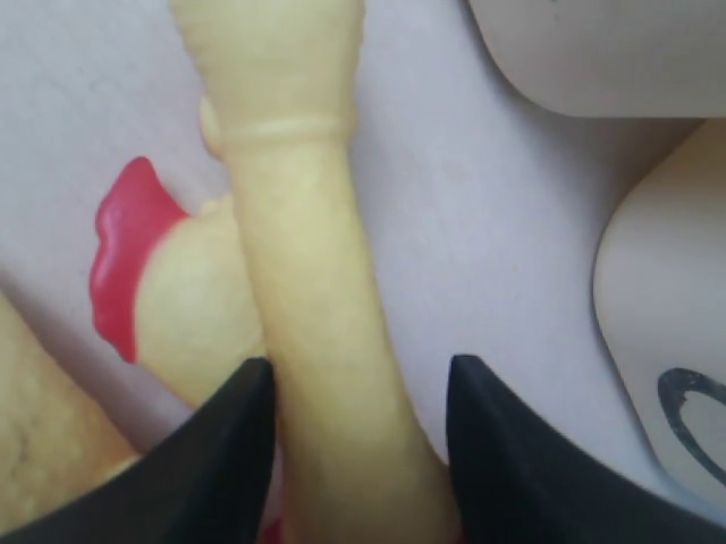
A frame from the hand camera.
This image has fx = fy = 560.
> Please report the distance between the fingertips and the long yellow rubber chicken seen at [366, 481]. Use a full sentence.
From the fingertips, the distance to the long yellow rubber chicken seen at [366, 481] comes to 20 mm.
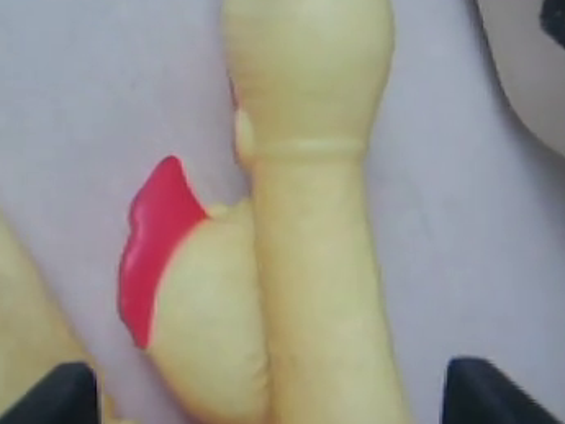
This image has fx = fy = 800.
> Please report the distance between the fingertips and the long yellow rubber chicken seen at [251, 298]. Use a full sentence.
From the fingertips, the distance to the long yellow rubber chicken seen at [251, 298] comes to 65 mm.
